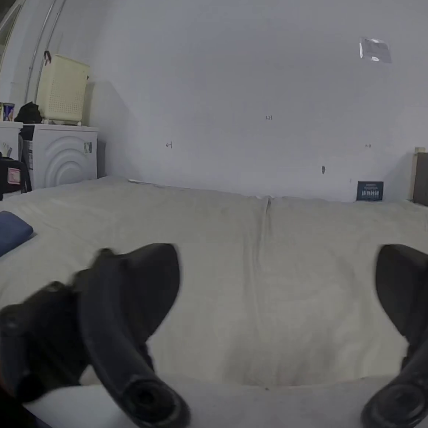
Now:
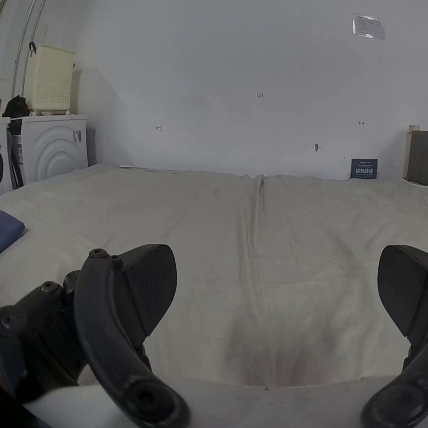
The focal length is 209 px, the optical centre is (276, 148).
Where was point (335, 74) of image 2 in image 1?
[342, 98]
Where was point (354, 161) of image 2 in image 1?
[360, 183]
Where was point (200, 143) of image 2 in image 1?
[209, 162]
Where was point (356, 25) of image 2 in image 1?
[362, 48]
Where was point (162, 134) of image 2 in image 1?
[171, 151]
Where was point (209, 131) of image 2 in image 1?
[218, 151]
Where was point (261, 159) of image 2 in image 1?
[268, 180]
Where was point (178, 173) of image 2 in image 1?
[186, 191]
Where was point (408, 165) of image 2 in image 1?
[414, 187]
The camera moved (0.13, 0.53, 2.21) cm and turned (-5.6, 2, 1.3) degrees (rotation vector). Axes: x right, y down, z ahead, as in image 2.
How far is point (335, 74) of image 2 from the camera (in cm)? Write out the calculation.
In image 1: (342, 98)
Lens distortion: too large to triangulate
Depth by eye ≈ 115.1 cm
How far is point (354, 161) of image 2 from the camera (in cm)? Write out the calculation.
In image 1: (360, 183)
Lens distortion: too large to triangulate
Depth by eye ≈ 120.5 cm
